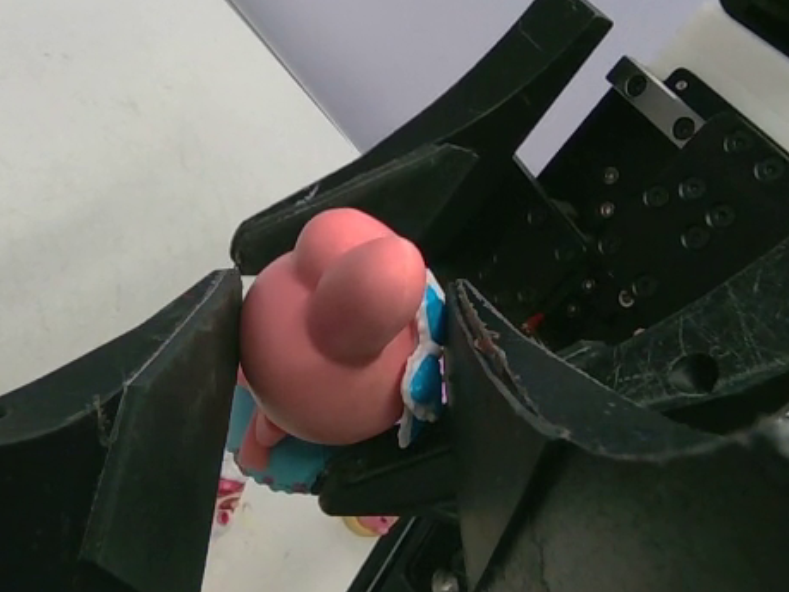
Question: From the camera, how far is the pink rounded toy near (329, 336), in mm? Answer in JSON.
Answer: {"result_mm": 125}

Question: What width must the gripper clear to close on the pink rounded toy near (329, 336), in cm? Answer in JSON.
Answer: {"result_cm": 3.3}

